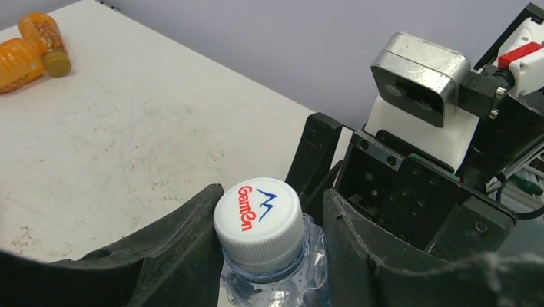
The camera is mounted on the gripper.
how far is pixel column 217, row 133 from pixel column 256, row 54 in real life around 25.9 cm
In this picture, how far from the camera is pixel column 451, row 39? around 62.0 cm
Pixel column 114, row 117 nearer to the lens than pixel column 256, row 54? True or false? true
